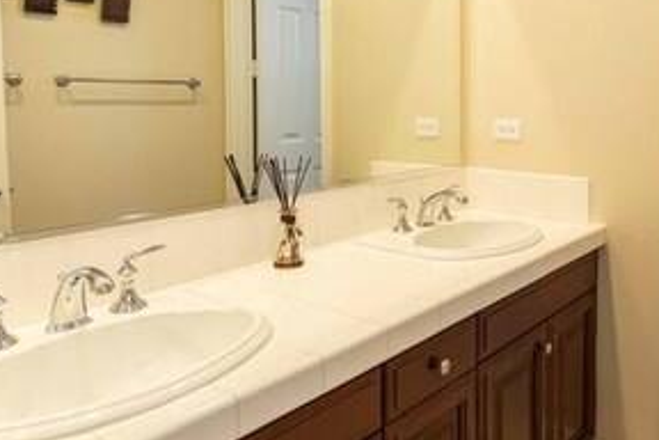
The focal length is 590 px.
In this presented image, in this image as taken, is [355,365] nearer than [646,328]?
Yes

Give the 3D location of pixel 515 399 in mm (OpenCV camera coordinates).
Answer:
(512, 477, 1615)

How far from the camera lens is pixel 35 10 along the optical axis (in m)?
1.30

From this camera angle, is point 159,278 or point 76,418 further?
point 159,278

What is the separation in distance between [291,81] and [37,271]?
0.78 metres

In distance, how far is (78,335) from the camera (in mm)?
1273

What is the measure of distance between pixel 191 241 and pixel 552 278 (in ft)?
3.26

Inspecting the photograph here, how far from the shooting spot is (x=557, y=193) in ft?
6.47

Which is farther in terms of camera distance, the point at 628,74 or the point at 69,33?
the point at 628,74

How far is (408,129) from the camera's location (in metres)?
2.12

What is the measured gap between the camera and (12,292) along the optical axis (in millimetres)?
1310

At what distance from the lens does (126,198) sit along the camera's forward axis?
4.78 feet

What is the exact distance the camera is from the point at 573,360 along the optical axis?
72.9 inches

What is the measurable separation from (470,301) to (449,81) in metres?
1.08

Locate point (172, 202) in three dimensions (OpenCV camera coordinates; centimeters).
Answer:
(-35, -5, 153)

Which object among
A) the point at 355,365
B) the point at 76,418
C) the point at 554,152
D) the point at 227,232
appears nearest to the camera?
the point at 76,418

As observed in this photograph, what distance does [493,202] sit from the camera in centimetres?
219

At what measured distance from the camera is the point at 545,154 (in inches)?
78.8

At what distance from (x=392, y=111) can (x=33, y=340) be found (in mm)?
1253

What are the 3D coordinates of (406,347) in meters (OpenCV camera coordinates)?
(0.17, 0.25, 1.25)

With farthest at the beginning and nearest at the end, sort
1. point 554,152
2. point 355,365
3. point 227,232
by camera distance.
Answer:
point 554,152, point 227,232, point 355,365

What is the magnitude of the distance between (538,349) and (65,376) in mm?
1133

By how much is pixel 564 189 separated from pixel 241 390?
1385 mm
